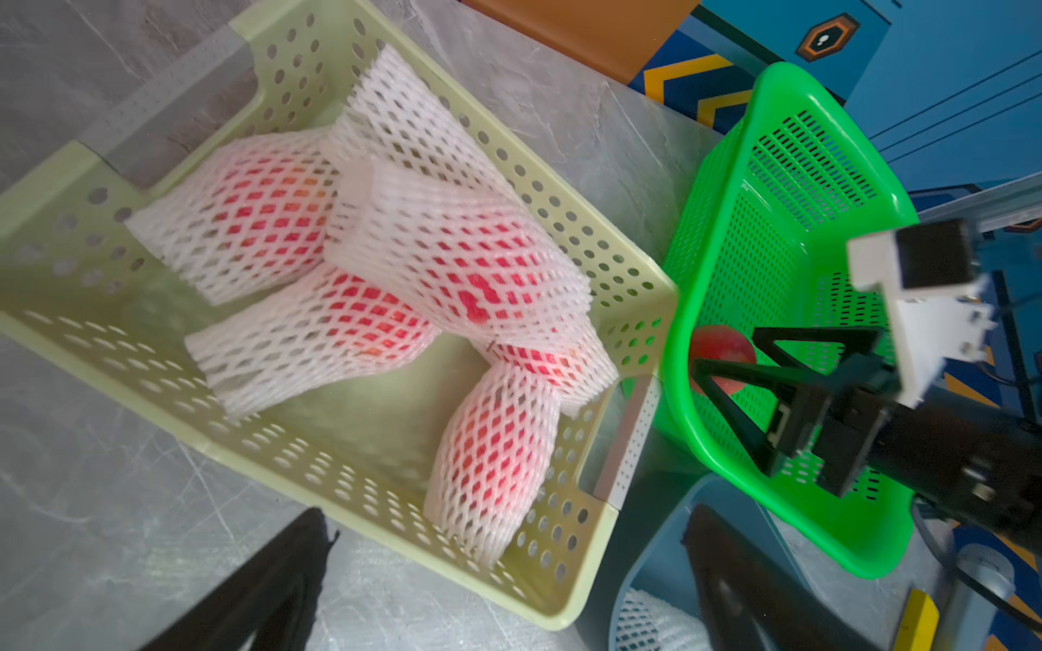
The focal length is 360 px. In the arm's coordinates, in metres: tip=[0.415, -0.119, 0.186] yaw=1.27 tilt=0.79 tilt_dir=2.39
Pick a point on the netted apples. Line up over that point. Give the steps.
Netted apples: pixel (468, 266)
Where the gripper would land: (410, 455)
Error right in the image ≈ 0.001 m
Error up in the image ≈ 0.083 m
Image right, in the arm's axes = (cos(yaw), sin(yaw)) = (cos(1.27), sin(1.27)) = (0.296, 0.955)
Image up, in the arm's axes = (-sin(yaw), cos(yaw)) = (-0.955, 0.296)
Move = error right × image right + error up × image up = 0.001 × (0.296, 0.955) + 0.083 × (-0.955, 0.296) = (-0.079, 0.026) m
Target = tip + move = (0.415, -0.119) + (-0.079, 0.026) = (0.336, -0.093) m
Length of the move = √((-0.079)² + 0.026²) = 0.083 m
Already lined up (within 0.02 m)? 0.083 ≥ 0.02, so no
